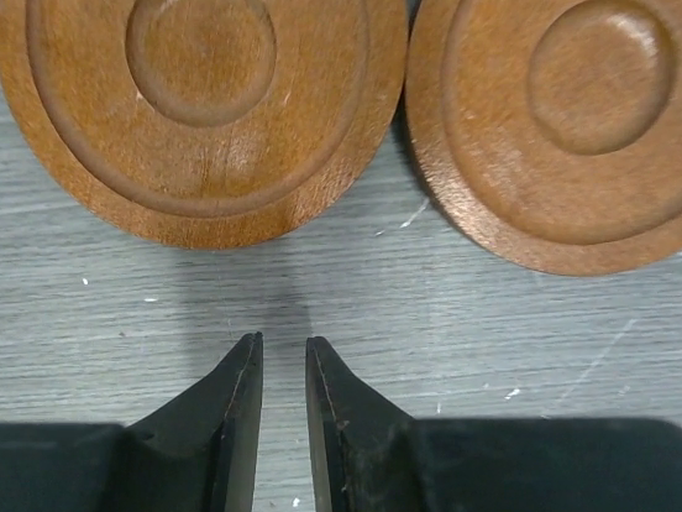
Query: you're the gripper. is the wooden coaster at pixel (206, 115) less than 4 cm from your fingertips?
(A) Yes
(B) No
Result: B
